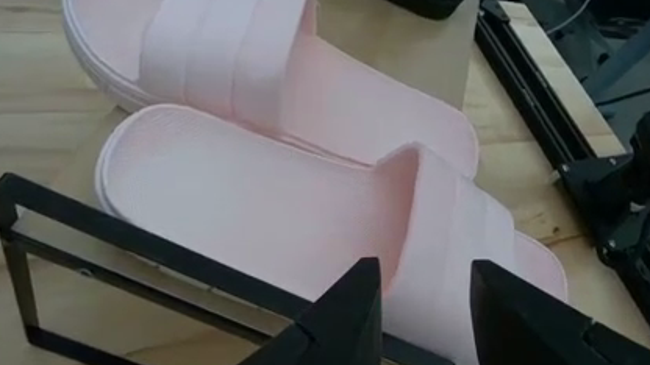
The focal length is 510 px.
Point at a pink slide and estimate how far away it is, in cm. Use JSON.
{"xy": [197, 38], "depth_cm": 24.2}
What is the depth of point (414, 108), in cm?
32.1
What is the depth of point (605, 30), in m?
2.51
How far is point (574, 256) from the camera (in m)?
0.59
